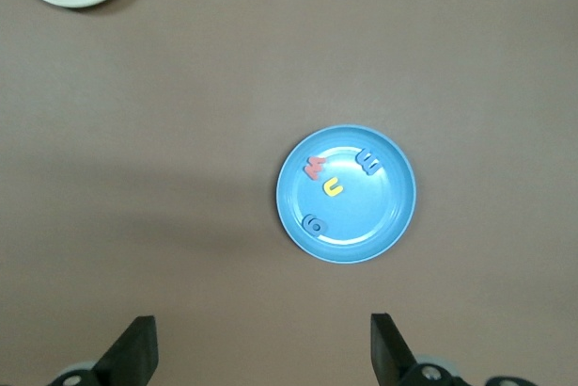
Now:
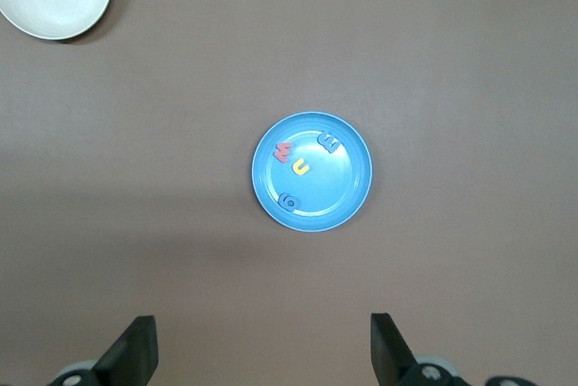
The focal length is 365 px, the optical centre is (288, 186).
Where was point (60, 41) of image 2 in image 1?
[71, 9]
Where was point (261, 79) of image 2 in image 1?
[300, 81]
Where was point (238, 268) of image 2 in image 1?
[246, 294]
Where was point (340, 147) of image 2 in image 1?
[381, 169]
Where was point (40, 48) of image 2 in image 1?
[47, 14]
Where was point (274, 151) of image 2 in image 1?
[305, 165]
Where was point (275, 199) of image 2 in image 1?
[299, 220]
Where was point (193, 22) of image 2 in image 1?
[228, 5]
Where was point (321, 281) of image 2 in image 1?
[340, 319]
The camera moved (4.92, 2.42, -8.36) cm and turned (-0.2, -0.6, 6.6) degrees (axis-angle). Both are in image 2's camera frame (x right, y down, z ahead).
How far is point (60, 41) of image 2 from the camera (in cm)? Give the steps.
Same point in image 1: (71, 9)
Lens distortion: small
Corrected for the turn = (71, 9) rotated by (0.2, 0.6, -6.6) degrees = (57, 34)
Parallax in y = 34 - 41 = -7 px, too small to triangulate
Depth by eye ~ 60.3 cm
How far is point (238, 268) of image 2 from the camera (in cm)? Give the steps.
Same point in image 1: (246, 294)
Lens distortion: small
Corrected for the turn = (246, 294) rotated by (0.2, 0.6, -6.6) degrees = (262, 296)
Parallax in y = 296 - 268 = 28 px
Pixels from centre = 296 - 186 = 110 px
Depth = (focal length * move down - pixels from centre * move ahead) / parallax = (365 * 2.42 - 110 * (-8.36)) / 28 = (883.3 - (-919.6)) / 28 = 1802.9 / 28 = 64.4 cm
